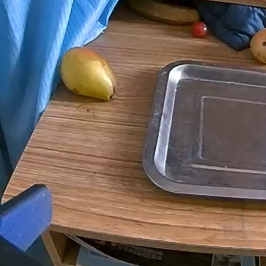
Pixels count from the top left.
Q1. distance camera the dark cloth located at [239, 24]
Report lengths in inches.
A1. The camera is 20.9 inches from the dark cloth located at [239, 24].

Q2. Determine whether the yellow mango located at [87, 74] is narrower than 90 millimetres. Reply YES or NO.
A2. YES

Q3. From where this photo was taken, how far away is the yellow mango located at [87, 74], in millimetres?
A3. Looks like 392 millimetres.

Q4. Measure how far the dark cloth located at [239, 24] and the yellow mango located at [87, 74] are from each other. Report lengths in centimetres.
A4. That's roughly 25.3 centimetres.

